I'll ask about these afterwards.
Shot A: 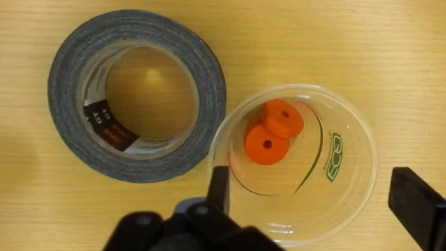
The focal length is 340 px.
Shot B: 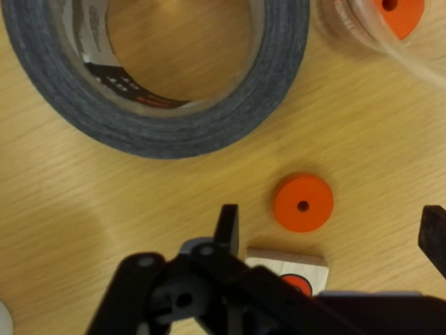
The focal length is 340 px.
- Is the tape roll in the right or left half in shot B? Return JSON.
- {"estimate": "left"}
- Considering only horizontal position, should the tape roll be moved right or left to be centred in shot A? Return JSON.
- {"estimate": "right"}
